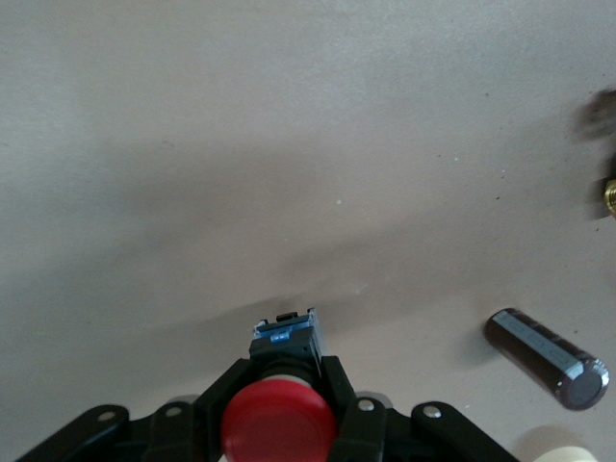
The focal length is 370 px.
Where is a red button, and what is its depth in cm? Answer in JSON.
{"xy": [276, 421], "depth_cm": 11.7}
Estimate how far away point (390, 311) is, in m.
0.23
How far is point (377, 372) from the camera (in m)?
0.24
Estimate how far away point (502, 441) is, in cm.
27.3
